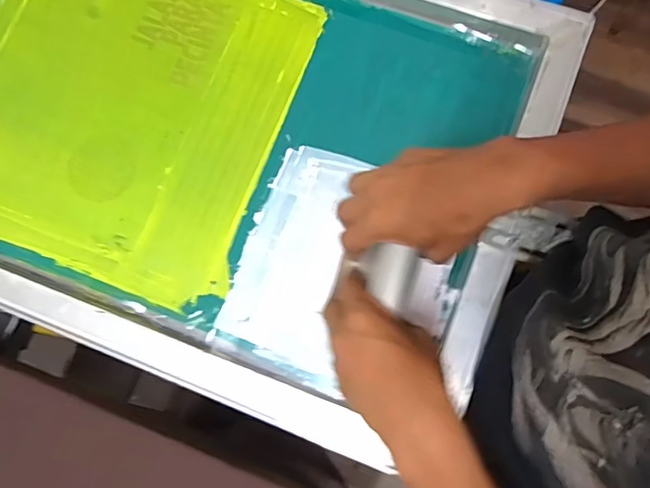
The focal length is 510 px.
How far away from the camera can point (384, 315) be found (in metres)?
0.354

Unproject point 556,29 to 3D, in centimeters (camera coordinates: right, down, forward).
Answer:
(22.8, -21.0, 49.0)

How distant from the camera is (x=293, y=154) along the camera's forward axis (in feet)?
1.703

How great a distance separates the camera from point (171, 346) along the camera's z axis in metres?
0.469

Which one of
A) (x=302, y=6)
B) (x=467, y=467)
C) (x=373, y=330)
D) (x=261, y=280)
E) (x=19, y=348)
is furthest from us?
(x=19, y=348)

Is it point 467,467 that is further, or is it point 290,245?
point 290,245

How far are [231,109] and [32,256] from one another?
0.818 ft

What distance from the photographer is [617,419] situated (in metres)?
0.223

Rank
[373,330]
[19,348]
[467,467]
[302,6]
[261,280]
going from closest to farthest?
[467,467] → [373,330] → [261,280] → [302,6] → [19,348]

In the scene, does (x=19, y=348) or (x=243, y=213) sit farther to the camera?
(x=19, y=348)

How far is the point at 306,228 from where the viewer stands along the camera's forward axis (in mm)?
504

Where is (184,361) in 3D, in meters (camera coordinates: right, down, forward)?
(-0.126, 0.106, 0.465)

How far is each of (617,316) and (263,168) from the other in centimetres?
35.1

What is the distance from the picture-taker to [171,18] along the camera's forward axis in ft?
1.852

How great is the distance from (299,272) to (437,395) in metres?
0.216

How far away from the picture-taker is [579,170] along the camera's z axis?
1.034 feet

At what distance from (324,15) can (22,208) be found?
37.3 cm

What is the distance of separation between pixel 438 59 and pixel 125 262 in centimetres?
37.8

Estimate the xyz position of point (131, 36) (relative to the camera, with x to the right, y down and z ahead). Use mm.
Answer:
(-207, -224, 564)

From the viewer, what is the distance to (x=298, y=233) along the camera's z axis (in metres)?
0.504

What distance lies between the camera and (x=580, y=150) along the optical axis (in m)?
0.319

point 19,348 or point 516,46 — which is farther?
point 19,348

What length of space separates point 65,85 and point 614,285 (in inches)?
21.88
